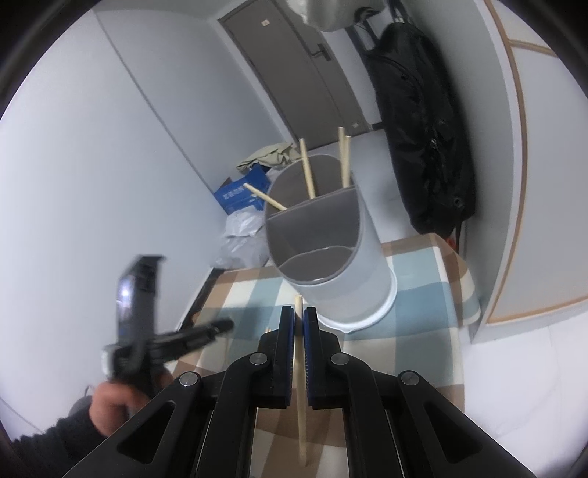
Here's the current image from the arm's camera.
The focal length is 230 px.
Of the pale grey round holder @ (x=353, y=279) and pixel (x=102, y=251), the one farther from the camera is pixel (x=102, y=251).
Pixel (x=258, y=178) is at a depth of 128.2 centimetres.
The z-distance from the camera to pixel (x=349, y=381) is 6.6 centimetres.
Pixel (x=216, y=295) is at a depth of 43.2 centimetres.
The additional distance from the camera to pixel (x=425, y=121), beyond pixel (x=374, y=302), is 3.5 centimetres.
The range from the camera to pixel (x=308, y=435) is 18.0 centimetres.
